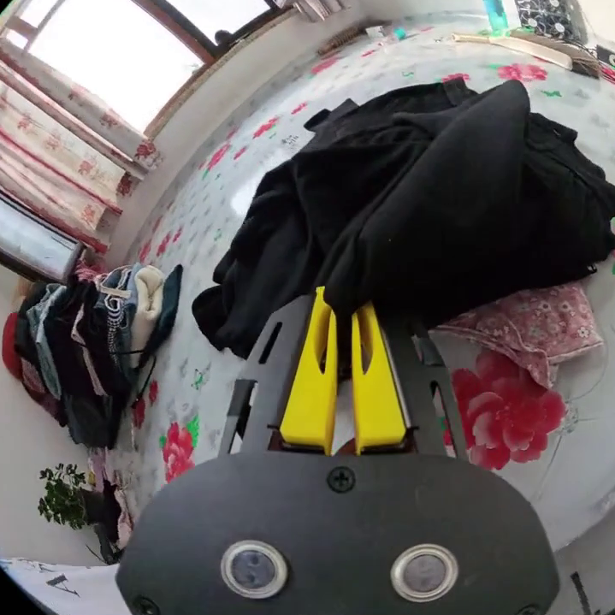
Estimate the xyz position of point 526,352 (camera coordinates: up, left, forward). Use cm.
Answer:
(-5.3, -22.8, 18.2)

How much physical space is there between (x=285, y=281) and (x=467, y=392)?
10.50 inches

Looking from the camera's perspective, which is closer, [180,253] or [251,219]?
[251,219]

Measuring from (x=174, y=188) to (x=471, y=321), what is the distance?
1.902 meters

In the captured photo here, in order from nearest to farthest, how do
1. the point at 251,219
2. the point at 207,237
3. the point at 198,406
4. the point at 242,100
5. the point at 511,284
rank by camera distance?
1. the point at 511,284
2. the point at 251,219
3. the point at 198,406
4. the point at 207,237
5. the point at 242,100

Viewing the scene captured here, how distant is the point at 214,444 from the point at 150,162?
5.641 ft

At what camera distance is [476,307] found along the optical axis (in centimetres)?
23.1

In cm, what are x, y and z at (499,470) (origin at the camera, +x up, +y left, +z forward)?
(-17.9, -19.7, 16.6)

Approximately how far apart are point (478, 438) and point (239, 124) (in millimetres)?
1709

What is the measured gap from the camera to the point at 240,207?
69.1cm

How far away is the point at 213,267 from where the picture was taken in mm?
658

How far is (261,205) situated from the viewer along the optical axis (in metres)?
0.367

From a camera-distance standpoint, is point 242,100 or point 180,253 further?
point 242,100

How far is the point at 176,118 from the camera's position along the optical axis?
1.131 metres

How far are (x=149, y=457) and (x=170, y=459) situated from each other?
18.7 centimetres

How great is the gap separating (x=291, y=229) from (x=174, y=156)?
1.642 meters

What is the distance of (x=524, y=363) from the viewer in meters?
0.183

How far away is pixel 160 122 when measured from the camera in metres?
1.113

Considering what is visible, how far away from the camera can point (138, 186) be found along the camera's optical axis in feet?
4.409

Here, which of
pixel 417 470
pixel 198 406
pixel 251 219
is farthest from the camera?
pixel 198 406

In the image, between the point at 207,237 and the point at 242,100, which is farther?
the point at 242,100

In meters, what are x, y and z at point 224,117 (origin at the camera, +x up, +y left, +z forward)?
(1.293, 0.617, 1.290)

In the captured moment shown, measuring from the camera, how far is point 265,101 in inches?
43.66
